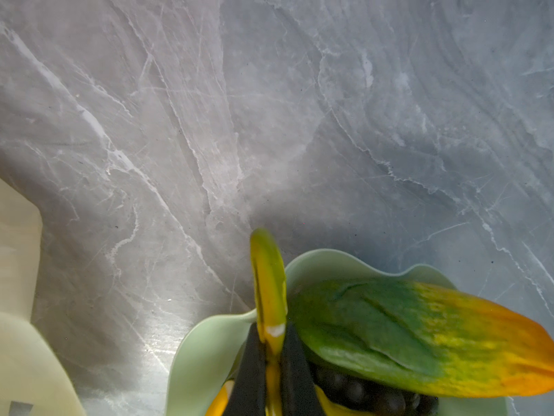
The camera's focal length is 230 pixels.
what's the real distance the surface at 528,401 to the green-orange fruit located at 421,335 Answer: 27.8cm.
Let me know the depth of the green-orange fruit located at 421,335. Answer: 9.9cm.
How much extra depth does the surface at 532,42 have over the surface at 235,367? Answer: 3.4cm.
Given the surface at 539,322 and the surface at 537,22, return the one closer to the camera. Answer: The surface at 537,22.
